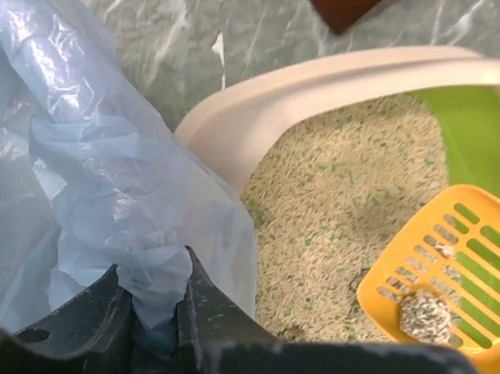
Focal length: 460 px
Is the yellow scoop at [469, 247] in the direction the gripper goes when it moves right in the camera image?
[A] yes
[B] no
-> A
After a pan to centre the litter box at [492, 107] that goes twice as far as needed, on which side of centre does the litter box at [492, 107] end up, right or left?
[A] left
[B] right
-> A
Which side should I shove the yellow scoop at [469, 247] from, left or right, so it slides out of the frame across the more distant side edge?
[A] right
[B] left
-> A
